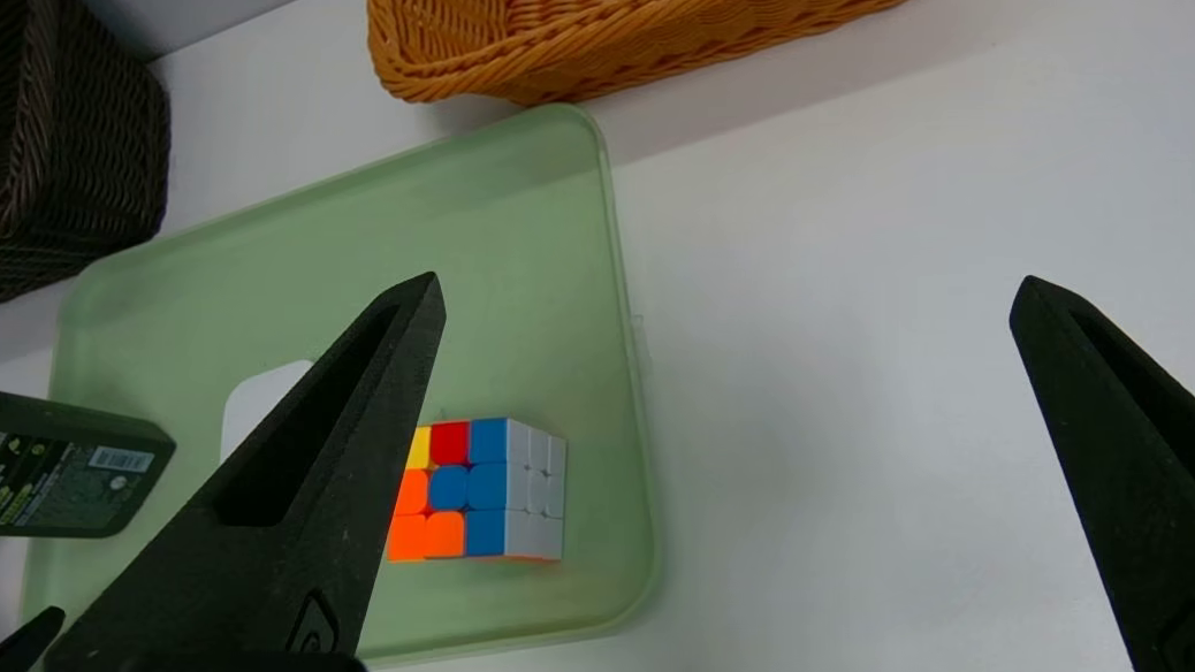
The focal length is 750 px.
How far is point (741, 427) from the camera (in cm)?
33.3
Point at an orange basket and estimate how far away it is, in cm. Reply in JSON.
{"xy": [512, 45], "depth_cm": 32.3}
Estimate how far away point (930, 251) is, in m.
0.33
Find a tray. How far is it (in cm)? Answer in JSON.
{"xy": [226, 302], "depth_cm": 45.1}
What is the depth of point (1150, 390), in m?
0.09
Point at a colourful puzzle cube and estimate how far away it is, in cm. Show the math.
Pixel: (482, 491)
Endpoints: (476, 420), (477, 556)
Span in the image = √((477 - 476)² + (556 - 420)²) = 136 px
Real span ≈ 5.4 cm
Distance = focal length · real span / span in the image = 750 · 5.4 / 136 = 29.8 cm
